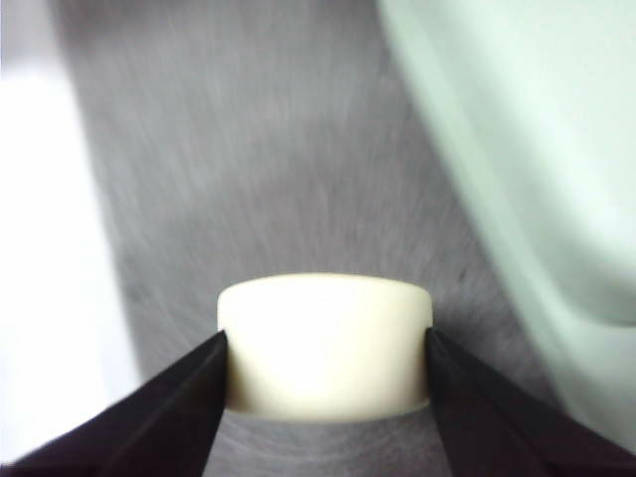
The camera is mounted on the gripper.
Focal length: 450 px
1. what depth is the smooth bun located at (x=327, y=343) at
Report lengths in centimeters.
10.8
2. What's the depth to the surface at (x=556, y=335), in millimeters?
130
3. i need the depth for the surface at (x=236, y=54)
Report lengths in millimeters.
240
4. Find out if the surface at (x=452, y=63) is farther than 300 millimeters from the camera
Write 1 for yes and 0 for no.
0
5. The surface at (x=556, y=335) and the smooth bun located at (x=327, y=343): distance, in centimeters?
7.0
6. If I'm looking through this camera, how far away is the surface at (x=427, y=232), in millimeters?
198
